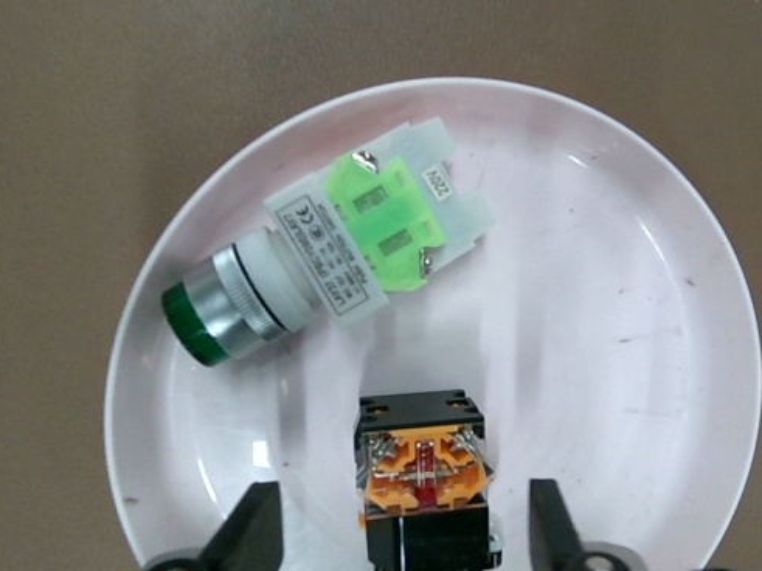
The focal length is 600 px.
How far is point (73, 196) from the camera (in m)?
0.162
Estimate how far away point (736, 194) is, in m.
0.197
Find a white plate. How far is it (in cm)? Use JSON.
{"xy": [596, 323], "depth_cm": 19.0}
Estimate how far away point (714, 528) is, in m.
0.190
